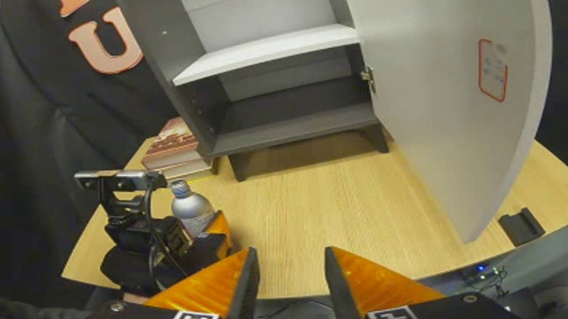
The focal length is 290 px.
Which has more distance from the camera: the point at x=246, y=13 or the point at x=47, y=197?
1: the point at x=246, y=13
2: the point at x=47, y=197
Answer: 2
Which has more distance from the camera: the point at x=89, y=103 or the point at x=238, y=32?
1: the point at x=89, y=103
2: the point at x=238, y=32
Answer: 1
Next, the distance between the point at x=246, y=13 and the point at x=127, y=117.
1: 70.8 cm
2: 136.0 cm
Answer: 1
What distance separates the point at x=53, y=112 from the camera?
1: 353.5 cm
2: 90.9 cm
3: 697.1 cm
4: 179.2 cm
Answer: 2
